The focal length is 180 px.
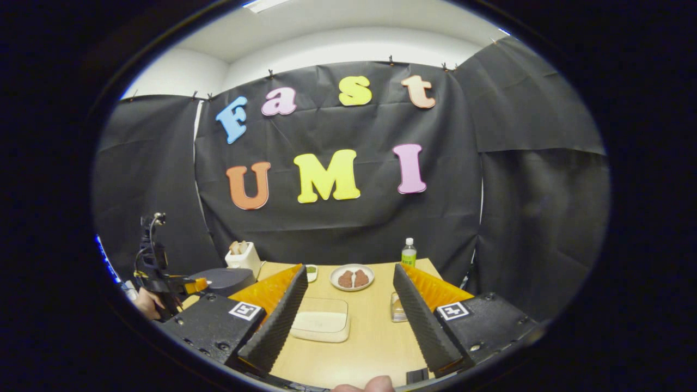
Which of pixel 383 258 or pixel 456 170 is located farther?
pixel 383 258

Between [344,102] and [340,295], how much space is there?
1125 millimetres

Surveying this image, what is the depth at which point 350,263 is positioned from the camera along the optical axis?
1027mm

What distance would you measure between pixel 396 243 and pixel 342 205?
1.331ft

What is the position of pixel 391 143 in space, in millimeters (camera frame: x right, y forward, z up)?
(239, 927, 360)

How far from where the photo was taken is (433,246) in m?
0.944

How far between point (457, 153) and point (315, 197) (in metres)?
0.898

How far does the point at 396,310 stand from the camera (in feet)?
1.449

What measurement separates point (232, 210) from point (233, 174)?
260 millimetres

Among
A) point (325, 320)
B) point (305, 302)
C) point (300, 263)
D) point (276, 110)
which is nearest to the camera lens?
point (325, 320)

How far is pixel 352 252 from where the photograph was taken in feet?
3.336

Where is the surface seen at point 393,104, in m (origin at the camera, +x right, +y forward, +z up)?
(0.268, 0.875, 0.643)

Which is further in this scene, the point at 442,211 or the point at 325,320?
the point at 442,211

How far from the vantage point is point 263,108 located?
0.862 meters

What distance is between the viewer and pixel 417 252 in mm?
968

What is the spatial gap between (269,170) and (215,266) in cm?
89.4

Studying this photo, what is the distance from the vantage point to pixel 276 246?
1.005 meters

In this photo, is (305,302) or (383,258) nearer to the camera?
(305,302)

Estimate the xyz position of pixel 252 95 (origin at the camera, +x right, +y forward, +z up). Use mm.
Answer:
(-637, 830, 783)

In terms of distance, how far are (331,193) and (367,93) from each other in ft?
2.368

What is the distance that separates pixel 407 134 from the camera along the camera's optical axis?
910 millimetres

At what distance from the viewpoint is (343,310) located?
0.533 m

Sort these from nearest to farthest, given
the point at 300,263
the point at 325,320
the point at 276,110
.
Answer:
1. the point at 325,320
2. the point at 276,110
3. the point at 300,263
